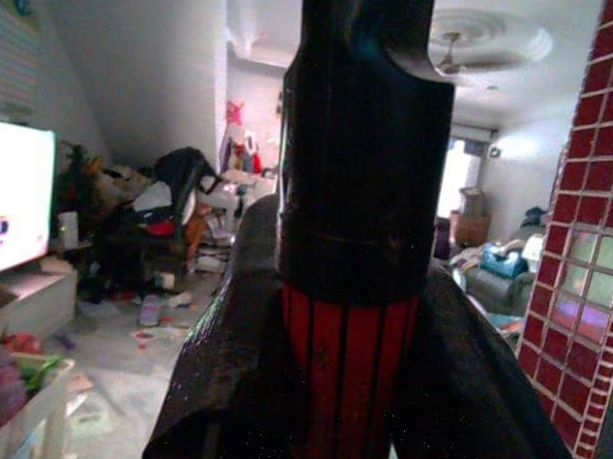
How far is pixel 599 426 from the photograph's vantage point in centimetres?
51.0

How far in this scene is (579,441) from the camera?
53.3 cm

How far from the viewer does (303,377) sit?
0.205 feet

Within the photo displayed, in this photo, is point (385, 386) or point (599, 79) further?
point (599, 79)

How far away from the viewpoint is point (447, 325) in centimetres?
6.8

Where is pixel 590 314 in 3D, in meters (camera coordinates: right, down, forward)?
(0.370, 0.111, 0.547)

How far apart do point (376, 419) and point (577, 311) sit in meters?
0.622

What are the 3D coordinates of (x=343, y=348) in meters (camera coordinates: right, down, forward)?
(0.005, 0.017, 0.060)

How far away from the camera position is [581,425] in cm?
53.3

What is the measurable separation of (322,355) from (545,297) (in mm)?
686

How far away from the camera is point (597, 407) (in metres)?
0.514

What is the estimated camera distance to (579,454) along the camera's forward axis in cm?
53.0

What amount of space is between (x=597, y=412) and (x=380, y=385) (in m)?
0.602

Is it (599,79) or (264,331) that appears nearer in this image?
(264,331)

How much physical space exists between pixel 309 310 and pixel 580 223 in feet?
2.186

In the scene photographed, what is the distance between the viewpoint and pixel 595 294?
545 mm

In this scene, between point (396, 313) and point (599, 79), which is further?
point (599, 79)

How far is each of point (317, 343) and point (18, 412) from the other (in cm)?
107.3

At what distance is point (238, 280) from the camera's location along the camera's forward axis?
7.2 centimetres

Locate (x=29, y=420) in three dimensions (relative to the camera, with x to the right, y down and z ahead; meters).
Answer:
(-0.599, 0.414, 0.904)
